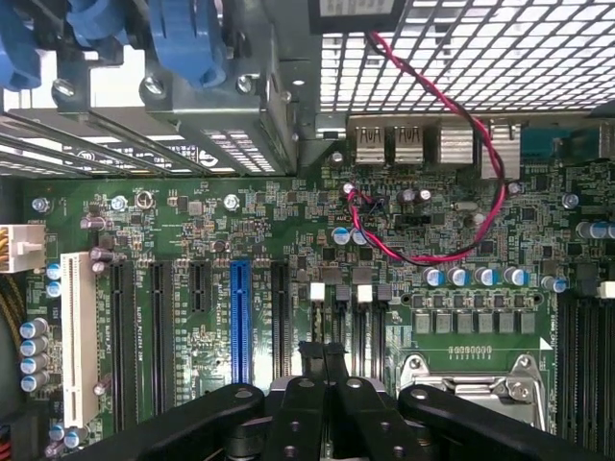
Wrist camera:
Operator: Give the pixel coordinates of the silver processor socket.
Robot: [476, 379]
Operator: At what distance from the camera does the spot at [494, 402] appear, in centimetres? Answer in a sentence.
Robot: The camera sees the spot at [494, 402] at a depth of 18.5 cm.
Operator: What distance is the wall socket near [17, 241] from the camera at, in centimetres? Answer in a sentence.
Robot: I can't find the wall socket in this picture.
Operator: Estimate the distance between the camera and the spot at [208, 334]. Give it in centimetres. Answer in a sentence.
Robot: Looking through the camera, the spot at [208, 334] is about 19.6 cm away.
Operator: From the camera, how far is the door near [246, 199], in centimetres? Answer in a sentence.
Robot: I'd need a view that shows the door, and this one doesn't.
